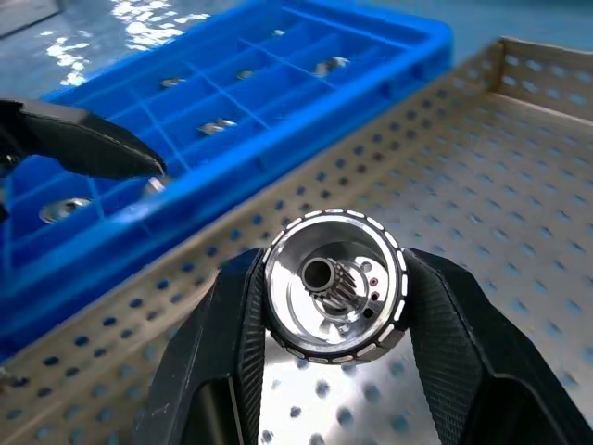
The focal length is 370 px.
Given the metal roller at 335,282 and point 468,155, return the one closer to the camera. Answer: The metal roller at 335,282
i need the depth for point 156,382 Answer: 2.4 inches
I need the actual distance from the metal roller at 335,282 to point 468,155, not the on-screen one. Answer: 7.4 inches
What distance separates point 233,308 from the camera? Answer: 2.8 inches
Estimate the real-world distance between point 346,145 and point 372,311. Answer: 5.8 inches
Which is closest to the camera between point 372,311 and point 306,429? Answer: Point 372,311
